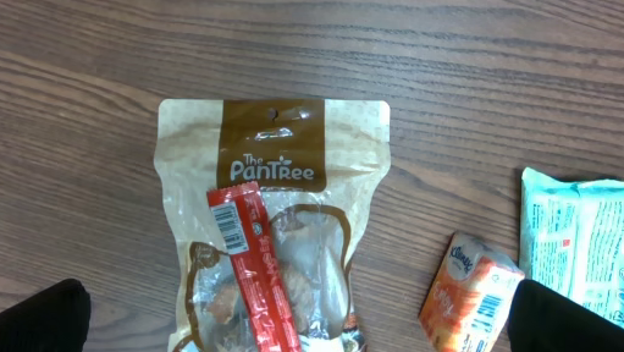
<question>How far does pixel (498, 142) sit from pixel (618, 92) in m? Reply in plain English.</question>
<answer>The estimated distance from pixel (498, 142) to pixel (618, 92) is 0.088 m.</answer>
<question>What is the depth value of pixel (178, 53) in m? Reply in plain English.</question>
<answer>The camera's distance to pixel (178, 53) comes out to 0.259 m.</answer>
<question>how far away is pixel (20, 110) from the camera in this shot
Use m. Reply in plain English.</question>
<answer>From the viewpoint of this photo, pixel (20, 110) is 0.261 m away.</answer>
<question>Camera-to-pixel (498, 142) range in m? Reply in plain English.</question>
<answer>The scene depth at pixel (498, 142) is 0.282 m.</answer>
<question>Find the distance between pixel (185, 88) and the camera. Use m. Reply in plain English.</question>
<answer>Seen from the camera, pixel (185, 88) lies at a depth of 0.264 m.</answer>
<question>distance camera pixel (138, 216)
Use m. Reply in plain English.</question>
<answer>From the lens, pixel (138, 216) is about 0.279 m away.</answer>
